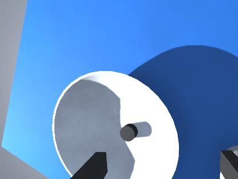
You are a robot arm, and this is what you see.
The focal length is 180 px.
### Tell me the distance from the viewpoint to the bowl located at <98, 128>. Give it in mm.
Around 296 millimetres.

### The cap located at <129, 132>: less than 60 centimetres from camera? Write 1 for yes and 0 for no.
1

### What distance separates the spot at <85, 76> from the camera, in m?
Around 0.240 metres.

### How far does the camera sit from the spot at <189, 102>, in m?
Around 0.227 metres.

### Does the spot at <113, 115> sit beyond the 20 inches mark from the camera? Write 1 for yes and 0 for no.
0

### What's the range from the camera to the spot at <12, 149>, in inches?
Around 16.0 inches.

